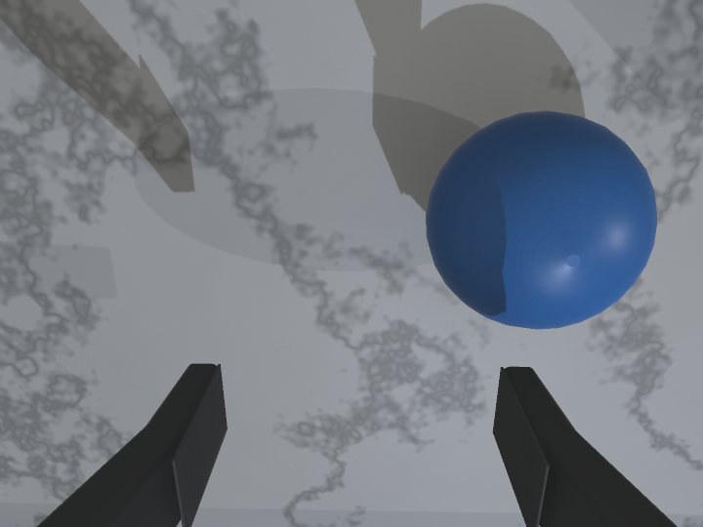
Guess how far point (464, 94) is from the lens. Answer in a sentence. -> Along the camera's viewing axis, point (464, 94) is 17.8 centimetres out.
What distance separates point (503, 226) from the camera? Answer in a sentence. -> From the lens, point (503, 226) is about 13.1 centimetres away.
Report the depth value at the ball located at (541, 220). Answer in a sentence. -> The camera sees the ball located at (541, 220) at a depth of 12.7 centimetres.
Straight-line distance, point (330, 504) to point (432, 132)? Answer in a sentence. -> Point (330, 504) and point (432, 132) are 18.2 centimetres apart.
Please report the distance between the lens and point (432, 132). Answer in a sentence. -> Point (432, 132) has a depth from the camera of 18.3 centimetres.
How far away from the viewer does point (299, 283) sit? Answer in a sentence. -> The range from the camera to point (299, 283) is 20.6 centimetres.
